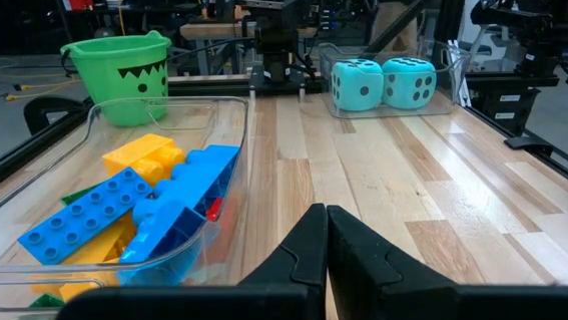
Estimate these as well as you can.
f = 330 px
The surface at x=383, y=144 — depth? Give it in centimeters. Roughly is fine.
From where the picture was taken, the surface at x=383, y=144 is about 49 cm away.

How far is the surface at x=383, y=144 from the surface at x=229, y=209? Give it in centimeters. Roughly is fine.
Measured in 3D, the distance from the surface at x=383, y=144 to the surface at x=229, y=209 is 28 cm.

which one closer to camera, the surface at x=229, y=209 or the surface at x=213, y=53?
In this photo, of the surface at x=229, y=209 and the surface at x=213, y=53, the one closer to the camera is the surface at x=229, y=209.

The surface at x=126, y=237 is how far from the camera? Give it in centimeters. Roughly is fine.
The estimated depth of the surface at x=126, y=237 from the camera is 29 cm.

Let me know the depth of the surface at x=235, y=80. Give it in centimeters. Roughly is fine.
Measured from the camera, the surface at x=235, y=80 is 79 cm away.

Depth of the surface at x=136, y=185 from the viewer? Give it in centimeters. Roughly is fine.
The scene depth at the surface at x=136, y=185 is 30 cm.

